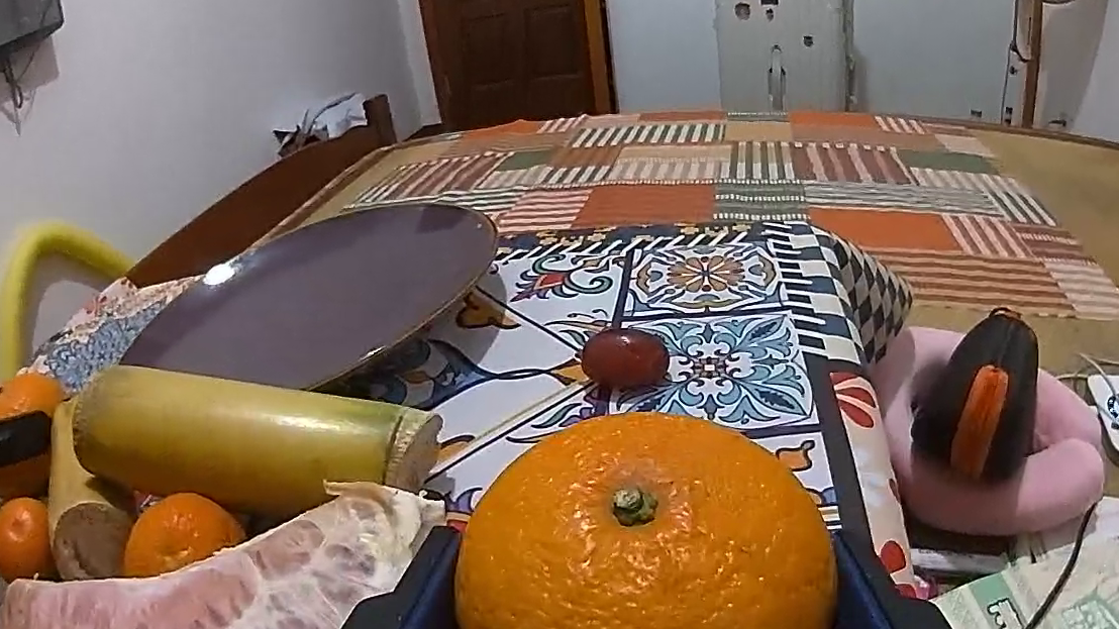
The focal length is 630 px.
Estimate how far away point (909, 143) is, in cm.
99.1
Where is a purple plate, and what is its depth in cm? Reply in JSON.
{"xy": [315, 303], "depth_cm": 26.7}
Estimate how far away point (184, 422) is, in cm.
13.2
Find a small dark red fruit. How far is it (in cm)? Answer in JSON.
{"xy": [618, 357], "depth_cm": 19.7}
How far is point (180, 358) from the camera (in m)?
0.238
